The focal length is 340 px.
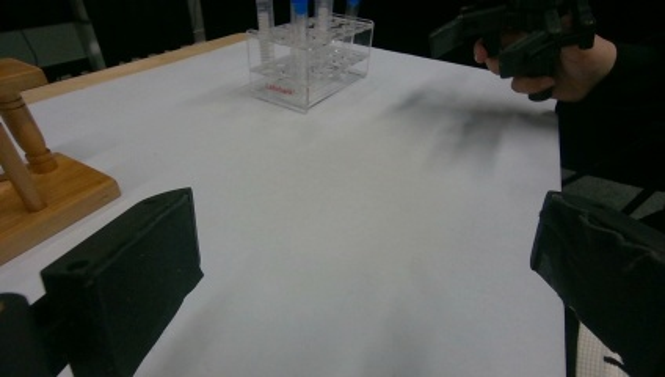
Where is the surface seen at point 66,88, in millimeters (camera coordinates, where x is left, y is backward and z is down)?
(342, -434, -129)

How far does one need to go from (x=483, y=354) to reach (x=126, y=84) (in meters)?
0.46

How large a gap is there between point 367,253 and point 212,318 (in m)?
0.10

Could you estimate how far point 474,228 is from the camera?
9.70 inches

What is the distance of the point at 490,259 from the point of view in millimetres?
222

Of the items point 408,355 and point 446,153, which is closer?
point 408,355

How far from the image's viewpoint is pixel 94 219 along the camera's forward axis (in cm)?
22.7

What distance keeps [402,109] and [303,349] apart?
31.1 centimetres

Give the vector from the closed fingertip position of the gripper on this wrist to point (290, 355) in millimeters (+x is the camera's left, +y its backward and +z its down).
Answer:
(30, -51, 73)

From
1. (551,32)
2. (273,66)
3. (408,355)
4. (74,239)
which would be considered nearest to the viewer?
(408,355)

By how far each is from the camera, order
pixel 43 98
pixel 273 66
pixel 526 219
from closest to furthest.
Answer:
1. pixel 526 219
2. pixel 273 66
3. pixel 43 98

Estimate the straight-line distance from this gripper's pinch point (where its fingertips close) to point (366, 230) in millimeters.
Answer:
126

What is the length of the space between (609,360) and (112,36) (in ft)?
8.36

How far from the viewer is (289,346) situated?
0.551 feet

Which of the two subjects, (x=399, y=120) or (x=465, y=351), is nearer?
(x=465, y=351)

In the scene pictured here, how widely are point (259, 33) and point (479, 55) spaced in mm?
243

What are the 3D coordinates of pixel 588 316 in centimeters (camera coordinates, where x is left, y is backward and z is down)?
(-5.5, -7.3, 2.7)

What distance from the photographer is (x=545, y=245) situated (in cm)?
8.4

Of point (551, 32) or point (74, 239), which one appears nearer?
point (74, 239)

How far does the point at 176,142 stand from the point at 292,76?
146 millimetres

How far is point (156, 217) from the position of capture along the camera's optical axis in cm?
7.0

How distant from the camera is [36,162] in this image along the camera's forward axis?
0.23 meters

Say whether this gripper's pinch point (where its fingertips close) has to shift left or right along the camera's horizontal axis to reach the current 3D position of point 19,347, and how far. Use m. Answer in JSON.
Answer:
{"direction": "left", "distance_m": 0.052}

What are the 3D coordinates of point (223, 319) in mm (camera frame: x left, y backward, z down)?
(57, -177, 68)

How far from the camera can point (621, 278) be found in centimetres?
6.5

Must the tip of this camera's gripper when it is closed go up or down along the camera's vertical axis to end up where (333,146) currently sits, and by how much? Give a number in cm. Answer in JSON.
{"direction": "up", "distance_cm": 4.8}

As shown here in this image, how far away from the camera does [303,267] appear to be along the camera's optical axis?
8.17 inches
